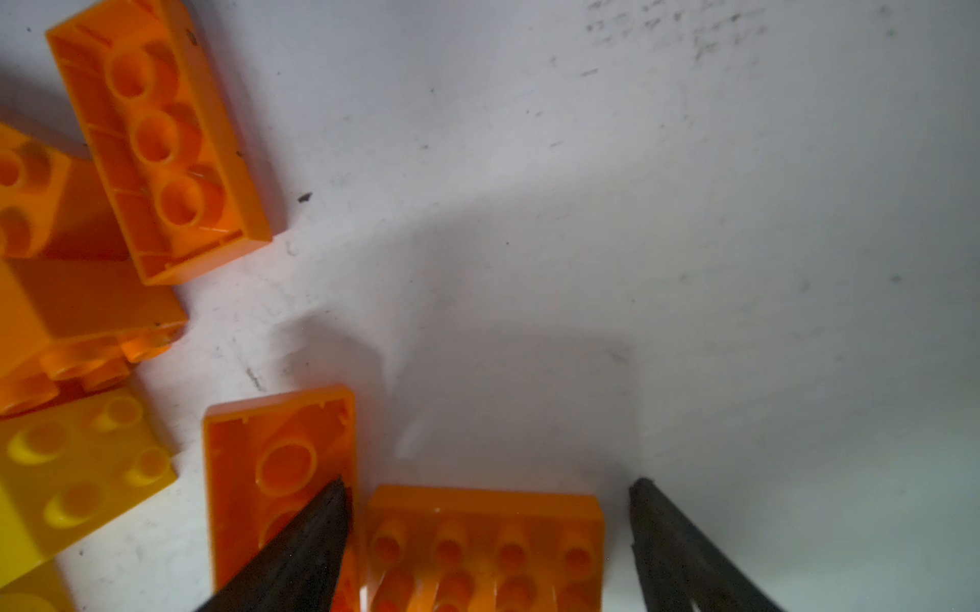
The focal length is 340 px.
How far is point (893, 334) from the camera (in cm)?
9.0
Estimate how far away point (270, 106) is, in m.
0.097
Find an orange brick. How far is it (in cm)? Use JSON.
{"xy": [127, 52], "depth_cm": 8.9}
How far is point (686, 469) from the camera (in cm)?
9.6
